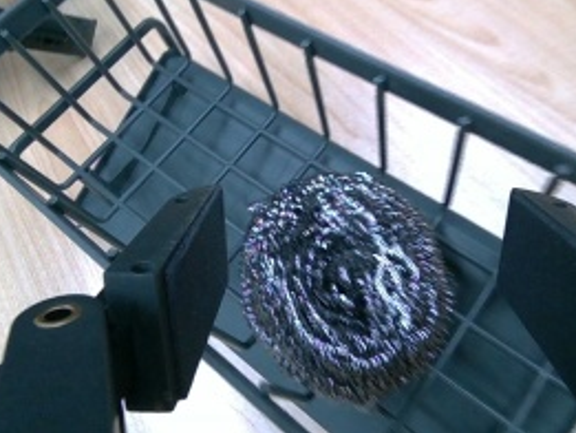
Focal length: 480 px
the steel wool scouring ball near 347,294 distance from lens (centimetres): 12.2
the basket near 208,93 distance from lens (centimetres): 22.1
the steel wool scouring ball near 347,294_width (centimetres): 5.4
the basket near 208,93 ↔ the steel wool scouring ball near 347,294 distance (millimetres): 137
